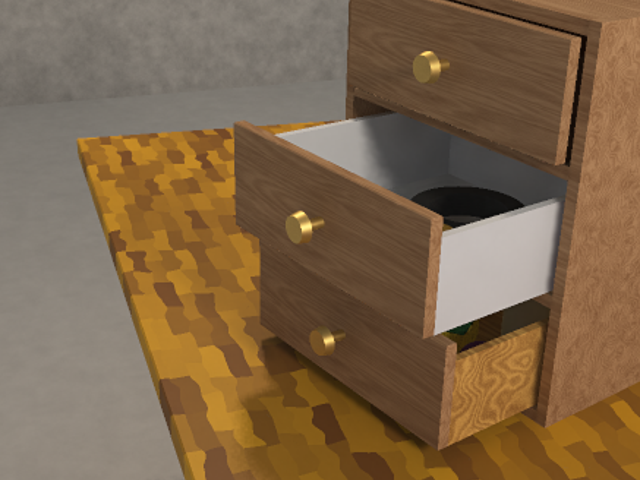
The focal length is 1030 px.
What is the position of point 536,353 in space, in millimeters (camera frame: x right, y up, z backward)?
(193, -101, -906)

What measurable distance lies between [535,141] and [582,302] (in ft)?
0.501

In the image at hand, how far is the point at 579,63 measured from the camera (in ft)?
2.630

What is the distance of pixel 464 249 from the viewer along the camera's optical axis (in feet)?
2.613

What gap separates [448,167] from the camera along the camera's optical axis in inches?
44.65

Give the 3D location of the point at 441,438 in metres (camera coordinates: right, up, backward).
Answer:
(0.103, -0.168, -0.861)

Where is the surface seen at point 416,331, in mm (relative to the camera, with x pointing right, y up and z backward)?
(76, -72, -804)

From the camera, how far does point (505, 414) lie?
2.987 feet

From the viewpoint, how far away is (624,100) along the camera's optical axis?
2.690 ft

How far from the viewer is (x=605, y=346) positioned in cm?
93.4

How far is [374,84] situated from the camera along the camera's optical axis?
98.9cm

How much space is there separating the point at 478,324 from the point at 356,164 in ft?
0.668

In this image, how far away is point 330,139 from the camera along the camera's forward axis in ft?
3.344

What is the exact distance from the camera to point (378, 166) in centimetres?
107.0
